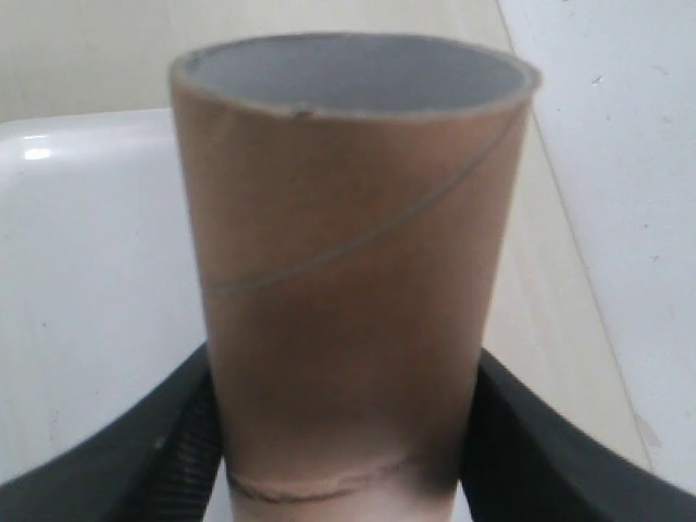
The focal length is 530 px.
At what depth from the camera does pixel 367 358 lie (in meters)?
0.085

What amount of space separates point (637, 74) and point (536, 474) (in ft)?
0.991

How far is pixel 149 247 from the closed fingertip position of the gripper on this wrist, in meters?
0.140

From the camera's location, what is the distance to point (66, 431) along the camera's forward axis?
19.9cm

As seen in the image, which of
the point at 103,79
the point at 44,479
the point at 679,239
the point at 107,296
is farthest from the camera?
the point at 679,239

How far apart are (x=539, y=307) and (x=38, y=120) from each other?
0.287 metres

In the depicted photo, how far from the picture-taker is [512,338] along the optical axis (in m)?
0.320

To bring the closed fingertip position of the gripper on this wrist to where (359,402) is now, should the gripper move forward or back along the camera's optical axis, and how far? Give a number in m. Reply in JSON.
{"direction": "back", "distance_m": 0.032}

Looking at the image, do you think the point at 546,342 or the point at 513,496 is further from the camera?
the point at 546,342

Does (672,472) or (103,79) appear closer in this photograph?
(103,79)

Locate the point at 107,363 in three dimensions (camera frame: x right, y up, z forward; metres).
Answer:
(-0.093, -0.049, 0.211)

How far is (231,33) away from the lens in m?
0.275

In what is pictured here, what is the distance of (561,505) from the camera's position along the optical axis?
65mm

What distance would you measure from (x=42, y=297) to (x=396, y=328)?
0.173 m

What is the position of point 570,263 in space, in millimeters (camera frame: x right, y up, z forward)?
(150, -16, 360)

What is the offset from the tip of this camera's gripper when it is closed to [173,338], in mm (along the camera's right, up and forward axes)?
(-72, -10, 105)

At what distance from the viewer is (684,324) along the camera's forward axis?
318 millimetres

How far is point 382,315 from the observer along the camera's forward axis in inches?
3.25

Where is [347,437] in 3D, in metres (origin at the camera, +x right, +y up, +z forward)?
(0.000, -0.034, 0.091)

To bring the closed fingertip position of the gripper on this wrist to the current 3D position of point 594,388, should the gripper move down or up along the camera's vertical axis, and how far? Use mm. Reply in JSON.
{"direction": "down", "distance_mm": 63}

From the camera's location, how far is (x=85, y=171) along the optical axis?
0.223m

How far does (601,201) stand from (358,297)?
1.021 feet

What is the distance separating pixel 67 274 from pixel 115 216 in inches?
1.17

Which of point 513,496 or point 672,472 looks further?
point 672,472

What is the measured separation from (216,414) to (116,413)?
0.129 m

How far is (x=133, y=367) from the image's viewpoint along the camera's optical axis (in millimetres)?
215

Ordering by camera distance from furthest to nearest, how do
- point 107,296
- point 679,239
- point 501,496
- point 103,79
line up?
point 679,239
point 103,79
point 107,296
point 501,496
